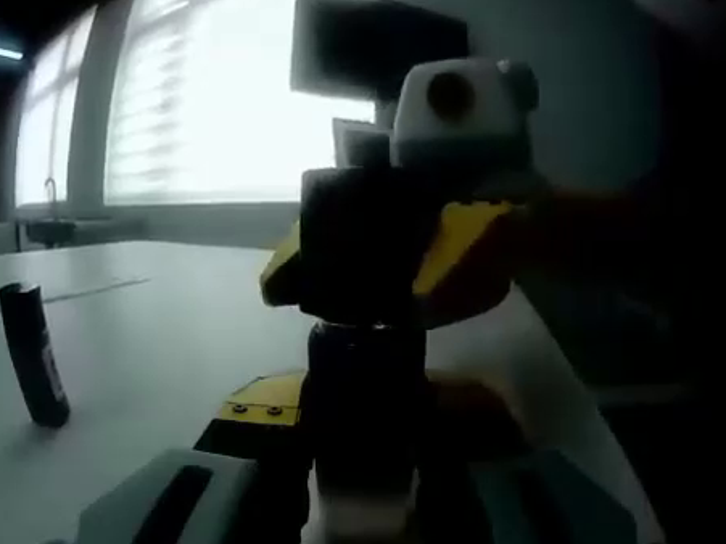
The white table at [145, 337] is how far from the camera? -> The camera is 29.5 centimeters from the white table at [145, 337].
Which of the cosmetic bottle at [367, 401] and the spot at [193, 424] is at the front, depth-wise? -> The cosmetic bottle at [367, 401], I think.
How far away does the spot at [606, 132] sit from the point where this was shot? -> That's 90.5 centimeters.
